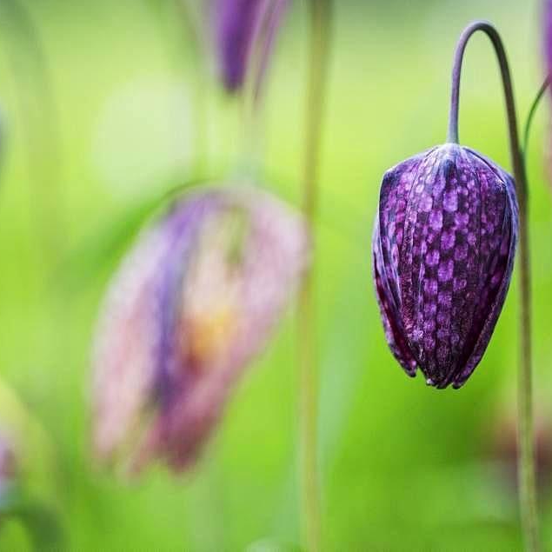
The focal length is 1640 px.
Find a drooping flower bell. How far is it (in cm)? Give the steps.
Position in the image: (189, 322)
Edge pixels: (108, 460), (259, 191)
Span in the image = sqrt((259 - 108)^2 + (460 - 191)^2) = 308 px
Physical span: about 4.0 cm
Depth = focal length * physical span / span in the image = 1640 * 4.0 / 308 = 21.3 cm
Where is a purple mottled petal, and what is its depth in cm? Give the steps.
Position in the image: (239, 309)
Edge pixels: (174, 465), (273, 199)
Span in the image = sqrt((273 - 174)^2 + (465 - 199)^2) = 284 px
Physical span: about 3.7 cm
Depth = focal length * physical span / span in the image = 1640 * 3.7 / 284 = 21.4 cm
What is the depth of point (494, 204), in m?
0.16
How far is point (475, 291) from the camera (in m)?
0.16
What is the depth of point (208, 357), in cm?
21.3
